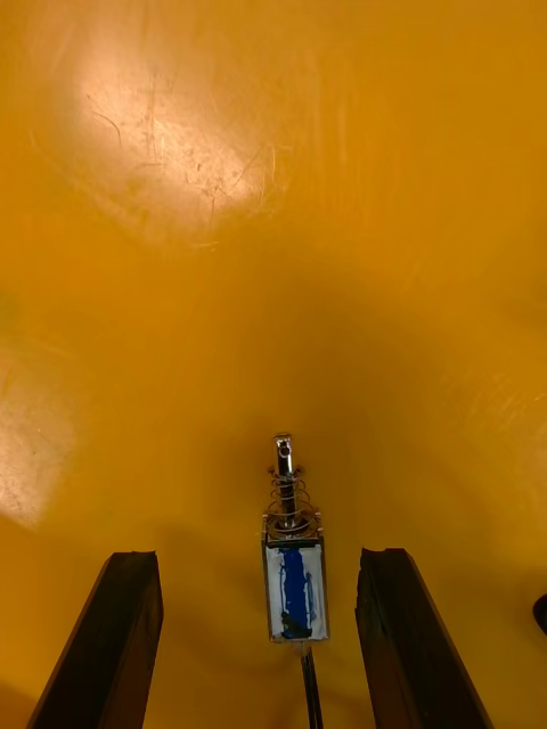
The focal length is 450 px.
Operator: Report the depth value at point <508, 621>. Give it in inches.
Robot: 5.0 inches from the camera.
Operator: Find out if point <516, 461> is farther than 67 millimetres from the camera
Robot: yes
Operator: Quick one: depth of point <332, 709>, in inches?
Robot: The depth is 5.3 inches.
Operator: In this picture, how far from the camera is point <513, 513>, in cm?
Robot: Estimated at 12.1 centimetres.
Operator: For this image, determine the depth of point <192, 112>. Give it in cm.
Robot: 9.8 centimetres, roughly.
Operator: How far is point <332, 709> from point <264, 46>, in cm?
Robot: Straight line: 18.0 centimetres.
